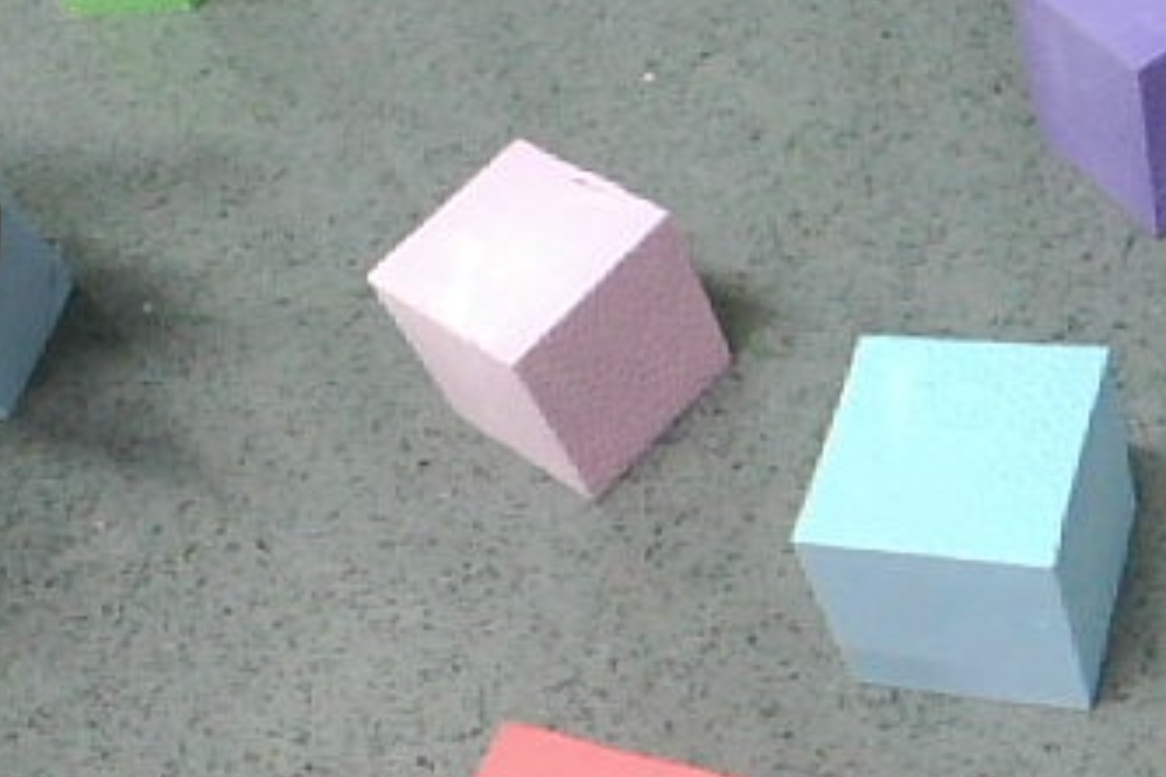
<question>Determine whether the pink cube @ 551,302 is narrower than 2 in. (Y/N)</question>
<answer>N</answer>
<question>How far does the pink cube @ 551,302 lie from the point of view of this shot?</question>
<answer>438 mm</answer>
